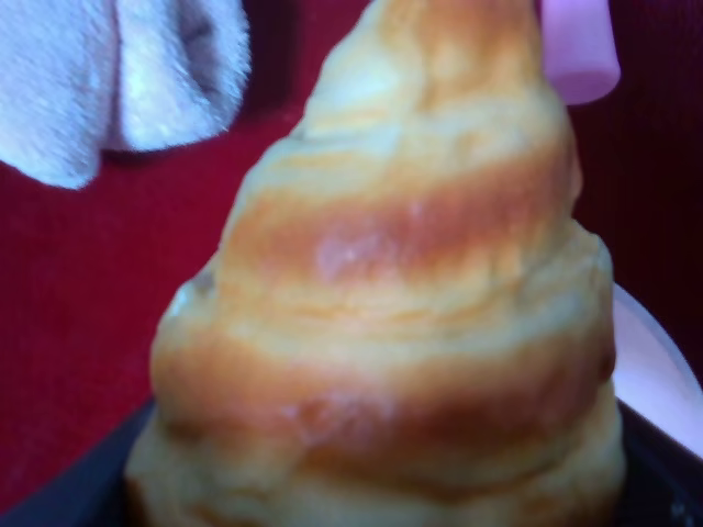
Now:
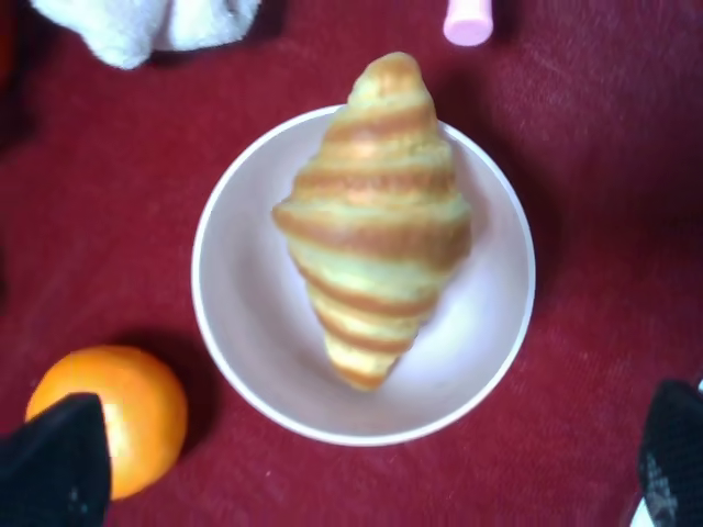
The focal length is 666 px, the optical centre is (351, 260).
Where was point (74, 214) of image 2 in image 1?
[37, 384]
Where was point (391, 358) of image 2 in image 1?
out of view
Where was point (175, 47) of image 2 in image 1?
[135, 147]
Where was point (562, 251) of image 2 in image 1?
out of view
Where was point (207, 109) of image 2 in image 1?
[197, 219]
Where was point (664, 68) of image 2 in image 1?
out of view
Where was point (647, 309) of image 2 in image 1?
out of view
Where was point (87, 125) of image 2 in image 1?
[39, 261]
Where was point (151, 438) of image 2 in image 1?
out of view
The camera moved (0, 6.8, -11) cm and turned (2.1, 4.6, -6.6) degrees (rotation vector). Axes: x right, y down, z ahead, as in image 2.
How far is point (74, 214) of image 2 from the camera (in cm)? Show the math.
In image 1: (37, 384)
Lens distortion: small
Corrected for the turn = (37, 384) rotated by (-2.1, -4.6, 6.6) degrees = (-48, 373)
Disparity in y = 373 - 214 = 159 px
Pixels from centre = 373 - 260 = 113 px
Depth = (focal length * move down - pixels from centre * move ahead) / disparity = (666 * 6.8 - 113 * (-11)) / 159 = (4528.8 - (-1243)) / 159 = 5771.8 / 159 = 36.3 cm
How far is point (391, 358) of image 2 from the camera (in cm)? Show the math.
In image 1: out of view, so can't triangulate
Depth by eye: about 31.1 cm
